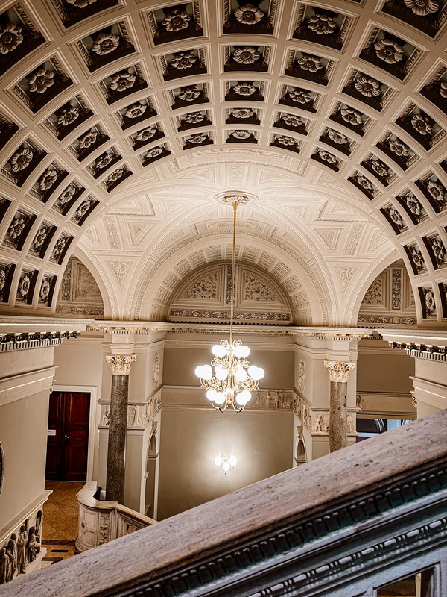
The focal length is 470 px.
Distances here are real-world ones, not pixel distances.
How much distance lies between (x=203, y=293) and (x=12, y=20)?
12.8 metres

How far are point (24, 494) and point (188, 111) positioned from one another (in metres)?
5.35

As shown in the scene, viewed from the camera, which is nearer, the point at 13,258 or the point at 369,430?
the point at 13,258

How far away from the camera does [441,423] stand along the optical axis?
1.17 metres

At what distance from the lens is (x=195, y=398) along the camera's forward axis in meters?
16.4

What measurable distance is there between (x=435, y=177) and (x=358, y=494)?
491 cm

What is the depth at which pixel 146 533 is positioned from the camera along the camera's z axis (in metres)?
1.18

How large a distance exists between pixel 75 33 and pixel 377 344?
13.5 m

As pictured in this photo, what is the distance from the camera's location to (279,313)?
16250mm

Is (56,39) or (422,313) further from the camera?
(422,313)

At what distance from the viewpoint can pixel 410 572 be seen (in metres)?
1.00

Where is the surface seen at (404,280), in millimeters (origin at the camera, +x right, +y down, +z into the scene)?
(5561, -560, 14281)

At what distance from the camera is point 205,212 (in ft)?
35.9

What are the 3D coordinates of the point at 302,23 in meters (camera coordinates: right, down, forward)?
(0.70, -2.43, 4.12)

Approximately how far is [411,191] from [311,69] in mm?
1882

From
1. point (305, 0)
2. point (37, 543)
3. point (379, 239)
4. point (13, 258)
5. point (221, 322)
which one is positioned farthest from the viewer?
point (221, 322)

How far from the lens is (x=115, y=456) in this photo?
11.9 m

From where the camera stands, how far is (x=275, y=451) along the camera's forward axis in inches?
643

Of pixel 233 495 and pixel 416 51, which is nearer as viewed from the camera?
pixel 233 495

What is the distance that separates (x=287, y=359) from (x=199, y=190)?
343 inches

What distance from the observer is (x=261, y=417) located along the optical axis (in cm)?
1647

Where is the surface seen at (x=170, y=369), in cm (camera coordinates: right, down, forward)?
(-188, 249, 1647)

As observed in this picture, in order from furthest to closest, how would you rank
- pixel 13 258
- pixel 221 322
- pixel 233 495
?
pixel 221 322
pixel 13 258
pixel 233 495
